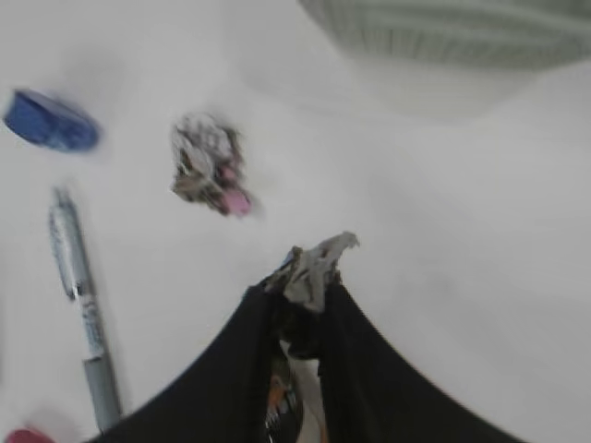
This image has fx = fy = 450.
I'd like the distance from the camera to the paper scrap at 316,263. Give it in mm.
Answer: About 115 mm.
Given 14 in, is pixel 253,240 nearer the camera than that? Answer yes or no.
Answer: yes
